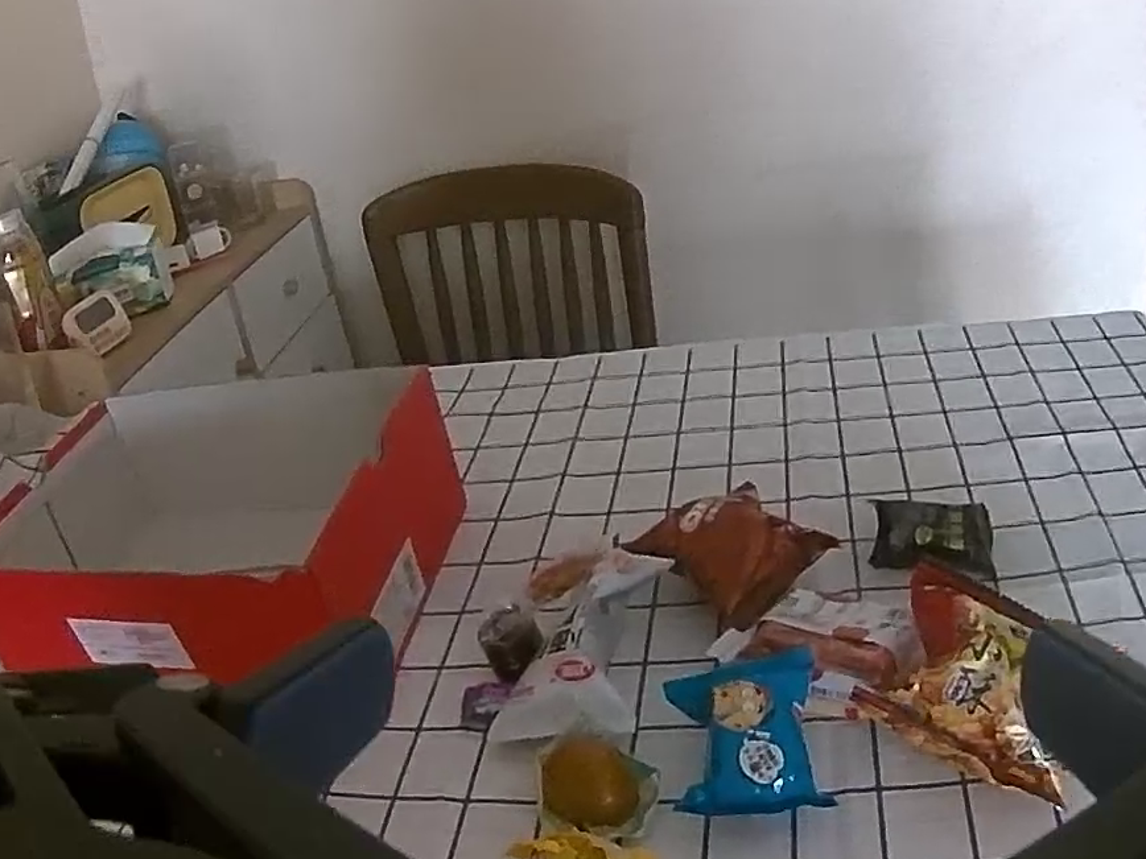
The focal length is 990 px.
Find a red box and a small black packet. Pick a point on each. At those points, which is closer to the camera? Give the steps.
Red box: pixel (193, 532), depth ≈ 63.9 cm
Small black packet: pixel (964, 525), depth ≈ 52.2 cm
Compare the depths: 52.2 < 63.9
Closer: small black packet
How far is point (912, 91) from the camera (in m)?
1.306
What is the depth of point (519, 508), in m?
0.631
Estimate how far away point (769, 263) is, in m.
1.426
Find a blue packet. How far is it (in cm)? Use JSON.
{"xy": [758, 769], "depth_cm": 38.1}
